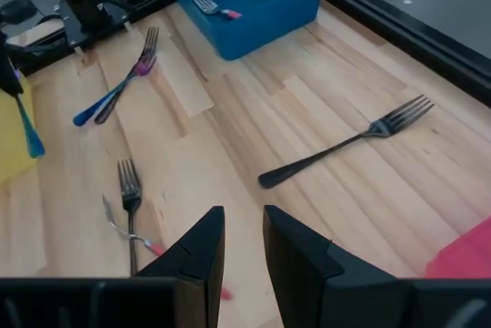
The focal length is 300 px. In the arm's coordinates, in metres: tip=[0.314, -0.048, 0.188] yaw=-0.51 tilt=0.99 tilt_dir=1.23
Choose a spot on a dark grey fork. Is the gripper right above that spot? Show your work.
Dark grey fork: pixel (131, 187)
Spot straight below the gripper: (282, 307)
Offset right in the picture ≈ -0.170 m
Offset up in the picture ≈ 0.141 m
Picture right, in the arm's axes = (cos(yaw), sin(yaw)) = (cos(-0.51), sin(-0.51)) = (0.873, -0.488)
Picture up, in the arm's axes = (-sin(yaw), cos(yaw)) = (0.488, 0.873)
Move = offset right × picture right + offset up × picture up = -0.170 × (0.873, -0.488) + 0.141 × (0.488, 0.873) = (-0.080, 0.206) m
Goal = tip + move = (0.314, -0.048) + (-0.080, 0.206) = (0.234, 0.158) m
Distance to move = √((-0.080)² + 0.206²) = 0.221 m
Lined up (within 0.02 m)? 0.221 ≥ 0.02, so no
